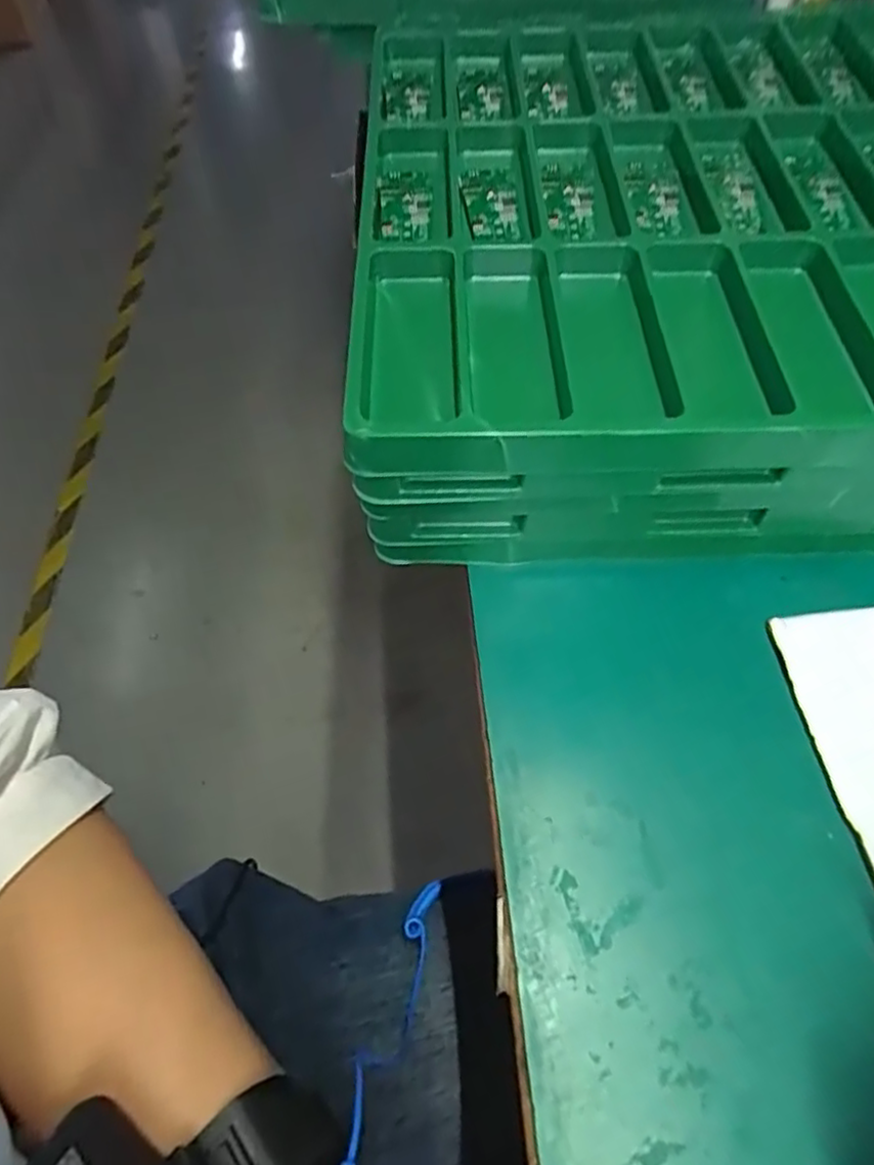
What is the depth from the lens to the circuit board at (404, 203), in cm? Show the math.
Edge pixels: (405, 171), (405, 242)
Physical size parallel to the image plane ≈ 3.6 cm
Size in the image = 242 - 171 = 71 px
Focal length ≈ 670 px
Depth = focal length · physical size / size in the image = 670 · 3.6 / 71 = 34.0 cm
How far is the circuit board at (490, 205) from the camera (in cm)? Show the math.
Edge pixels: (490, 168), (490, 242)
Physical size parallel to the image plane ≈ 3.8 cm
Size in the image = 242 - 168 = 74 px
Depth = focal length · physical size / size in the image = 670 · 3.8 / 74 = 34.4 cm
